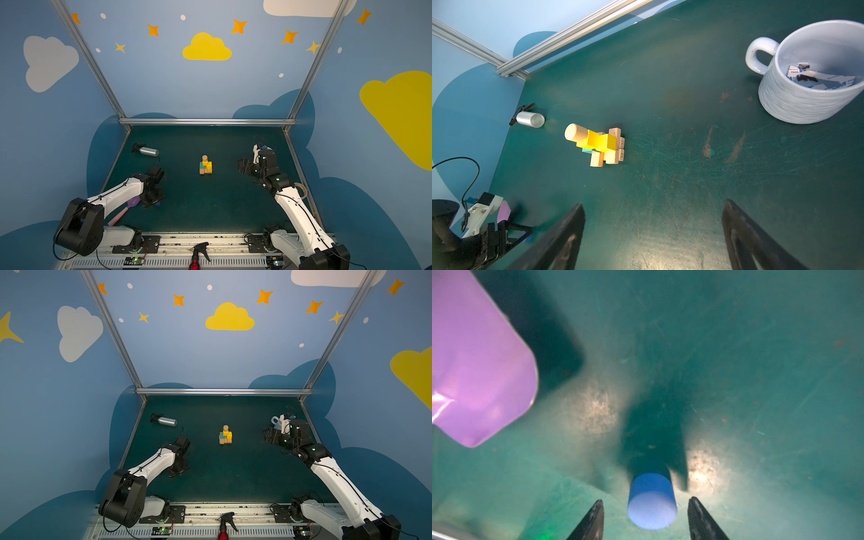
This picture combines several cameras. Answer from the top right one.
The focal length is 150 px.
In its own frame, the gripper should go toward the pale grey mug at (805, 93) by 7 inches right and 1 inch up.
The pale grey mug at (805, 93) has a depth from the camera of 7 inches.
